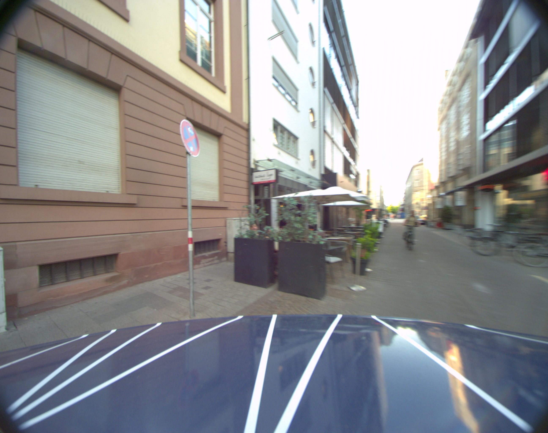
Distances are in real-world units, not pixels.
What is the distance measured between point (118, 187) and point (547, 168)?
57.5 ft

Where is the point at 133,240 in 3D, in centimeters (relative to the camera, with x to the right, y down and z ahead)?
(-297, 45, 404)

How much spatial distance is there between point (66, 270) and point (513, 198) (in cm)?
2402

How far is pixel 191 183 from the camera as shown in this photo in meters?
5.46

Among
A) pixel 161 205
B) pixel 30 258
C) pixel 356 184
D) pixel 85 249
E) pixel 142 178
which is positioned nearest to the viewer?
pixel 30 258

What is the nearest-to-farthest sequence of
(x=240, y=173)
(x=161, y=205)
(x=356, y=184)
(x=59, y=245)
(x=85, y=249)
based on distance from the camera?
(x=59, y=245)
(x=85, y=249)
(x=161, y=205)
(x=240, y=173)
(x=356, y=184)

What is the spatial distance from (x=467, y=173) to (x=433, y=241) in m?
12.3

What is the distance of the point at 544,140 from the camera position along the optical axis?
933 centimetres

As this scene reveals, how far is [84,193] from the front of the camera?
140 inches

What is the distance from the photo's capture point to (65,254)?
3.17 m

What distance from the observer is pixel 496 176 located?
12.1m

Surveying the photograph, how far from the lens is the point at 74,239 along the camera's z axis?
3.29 meters

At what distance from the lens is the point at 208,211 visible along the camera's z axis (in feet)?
18.5

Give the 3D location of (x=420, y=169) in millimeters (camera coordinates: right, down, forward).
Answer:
(48178, -16206, 63783)

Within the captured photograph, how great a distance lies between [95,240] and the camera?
353 cm

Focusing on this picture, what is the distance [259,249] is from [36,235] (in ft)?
11.4

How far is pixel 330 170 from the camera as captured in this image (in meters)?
16.2

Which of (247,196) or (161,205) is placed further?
(247,196)

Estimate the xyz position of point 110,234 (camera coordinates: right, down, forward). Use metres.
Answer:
(-3.17, 0.32, 3.71)

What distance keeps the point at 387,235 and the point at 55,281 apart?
17998 mm

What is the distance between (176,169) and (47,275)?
2.98m

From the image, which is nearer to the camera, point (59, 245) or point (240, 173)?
point (59, 245)

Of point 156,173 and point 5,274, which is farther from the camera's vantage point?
point 156,173
